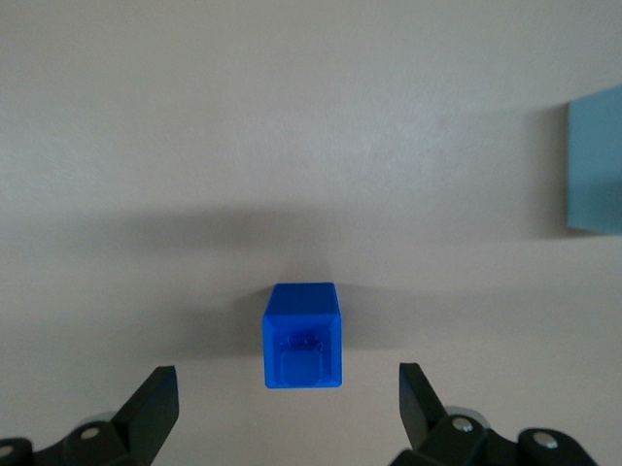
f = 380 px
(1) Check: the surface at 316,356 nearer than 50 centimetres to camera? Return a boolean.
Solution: True
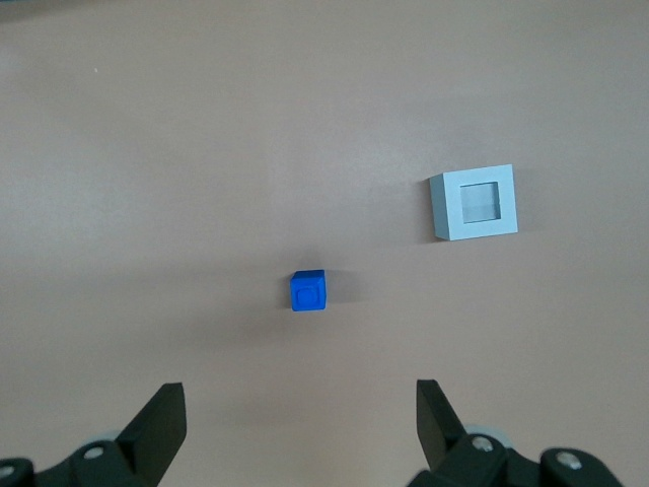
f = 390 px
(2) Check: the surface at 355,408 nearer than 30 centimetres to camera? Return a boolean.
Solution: False
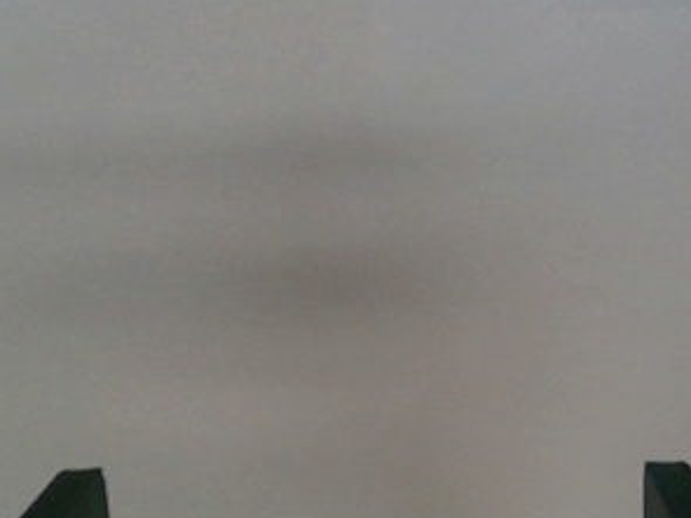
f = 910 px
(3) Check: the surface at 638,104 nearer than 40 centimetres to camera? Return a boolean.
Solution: False
